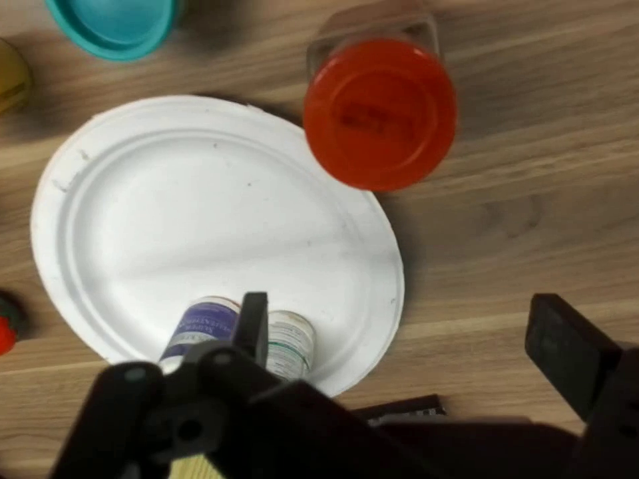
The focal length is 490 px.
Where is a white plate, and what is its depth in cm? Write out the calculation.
Pixel: (191, 208)
Edge pixels: (33, 211), (401, 266)
Apparent span = √((401 - 33)² + (266 - 211)²) = 372 px
True span ≈ 20.6 cm
Depth = focal length × true span / apparent span = 490 × 20.6 / 372 = 27.1 cm
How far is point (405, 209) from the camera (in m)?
0.27
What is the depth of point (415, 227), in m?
0.27
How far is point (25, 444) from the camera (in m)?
0.43
